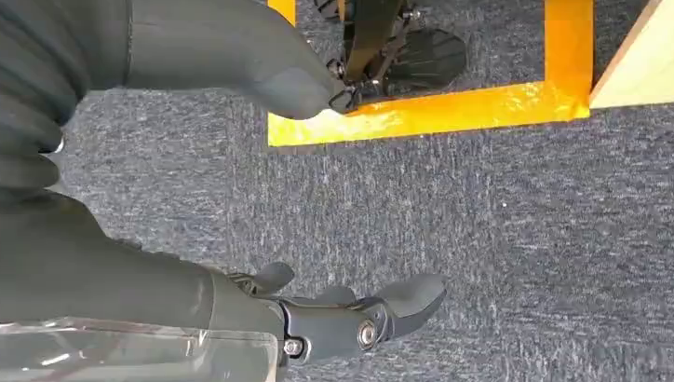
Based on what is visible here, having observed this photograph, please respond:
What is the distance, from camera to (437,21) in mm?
661

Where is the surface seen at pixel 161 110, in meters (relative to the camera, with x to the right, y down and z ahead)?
(-0.394, -0.181, 0.898)

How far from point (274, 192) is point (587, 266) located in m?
0.527

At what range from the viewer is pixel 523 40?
0.607 m

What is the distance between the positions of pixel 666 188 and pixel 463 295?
0.308 m

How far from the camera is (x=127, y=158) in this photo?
935 mm

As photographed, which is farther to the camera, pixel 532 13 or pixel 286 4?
pixel 286 4

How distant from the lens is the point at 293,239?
75.1cm

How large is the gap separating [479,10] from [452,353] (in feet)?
1.778

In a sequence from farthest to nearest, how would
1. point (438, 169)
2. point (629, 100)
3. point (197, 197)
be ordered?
point (197, 197) > point (438, 169) > point (629, 100)

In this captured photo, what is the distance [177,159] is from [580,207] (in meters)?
0.763

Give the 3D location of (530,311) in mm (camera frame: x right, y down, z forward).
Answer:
(282, 177, 588)

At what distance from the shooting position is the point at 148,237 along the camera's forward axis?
899mm

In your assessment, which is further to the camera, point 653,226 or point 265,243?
point 265,243

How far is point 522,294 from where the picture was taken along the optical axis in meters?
0.592

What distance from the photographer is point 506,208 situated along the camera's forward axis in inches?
23.90

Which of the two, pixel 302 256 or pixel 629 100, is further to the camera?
pixel 302 256

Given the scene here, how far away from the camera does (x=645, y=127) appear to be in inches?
21.35

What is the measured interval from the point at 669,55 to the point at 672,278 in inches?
12.24

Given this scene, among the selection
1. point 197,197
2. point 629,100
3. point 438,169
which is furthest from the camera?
point 197,197

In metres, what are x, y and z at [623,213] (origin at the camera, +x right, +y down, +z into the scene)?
(0.392, 0.031, 0.548)

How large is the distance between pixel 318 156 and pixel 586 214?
17.03 inches

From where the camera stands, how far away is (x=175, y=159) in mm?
876
